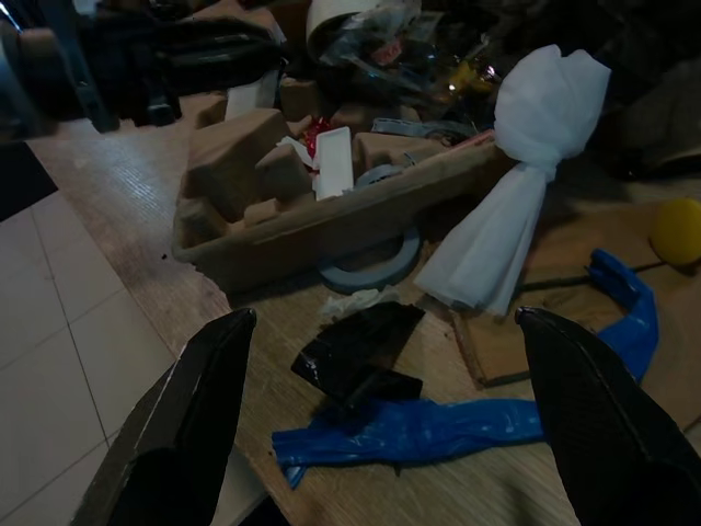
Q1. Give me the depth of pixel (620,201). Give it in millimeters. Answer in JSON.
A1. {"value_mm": 244}

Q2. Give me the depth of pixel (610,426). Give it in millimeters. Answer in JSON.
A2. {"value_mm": 71}

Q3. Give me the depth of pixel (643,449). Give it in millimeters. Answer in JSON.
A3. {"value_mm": 64}

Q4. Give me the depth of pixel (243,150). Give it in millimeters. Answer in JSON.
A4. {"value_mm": 317}

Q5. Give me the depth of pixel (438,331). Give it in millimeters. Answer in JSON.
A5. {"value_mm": 209}

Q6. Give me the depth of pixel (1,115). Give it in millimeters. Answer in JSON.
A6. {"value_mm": 227}

